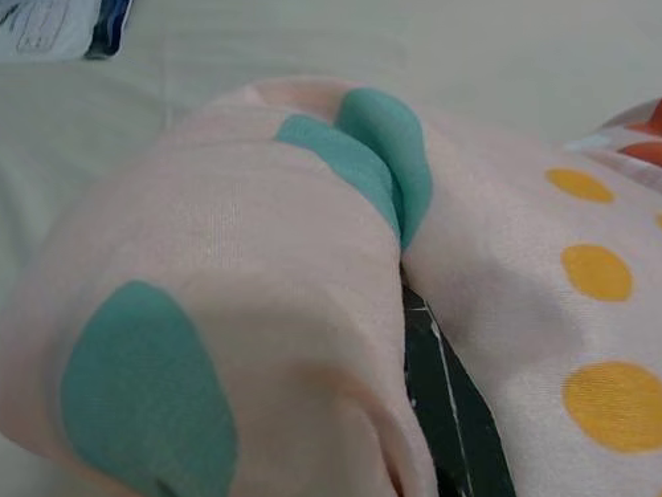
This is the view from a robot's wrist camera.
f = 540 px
Input: Tell me how far into the scene pixel (69,151) sits, measured from the camera. I need it in centimetres.
Output: 59.0 centimetres.
Input: Tell me how far into the scene pixel (530,434) sits, measured from the camera. I need it in centimetres.
Output: 7.7 centimetres.
Input: Tell me how far into the scene pixel (229,273) sits, measured from the camera. I need it in centimetres.
Output: 6.9 centimetres.
Input: Tell me how far into the scene pixel (607,383) sits, measured from the camera. I need it in centimetres.
Output: 8.4 centimetres.
